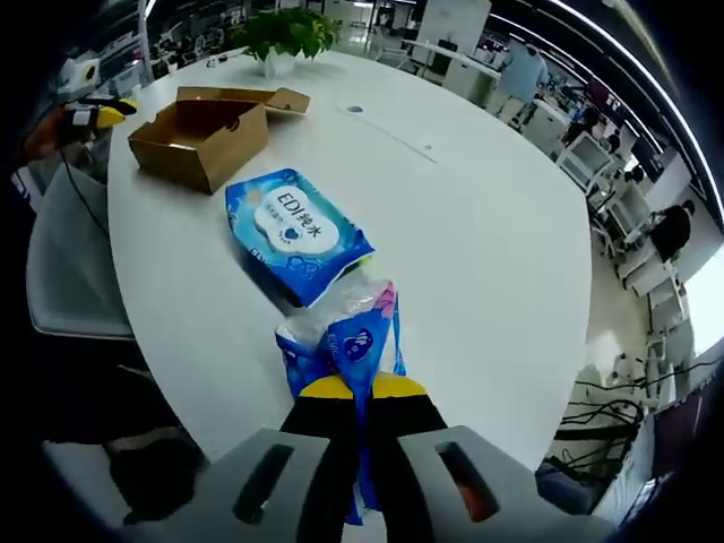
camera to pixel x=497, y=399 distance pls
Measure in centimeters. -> 22.7 centimeters.
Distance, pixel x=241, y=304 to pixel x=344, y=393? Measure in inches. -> 7.7 inches.
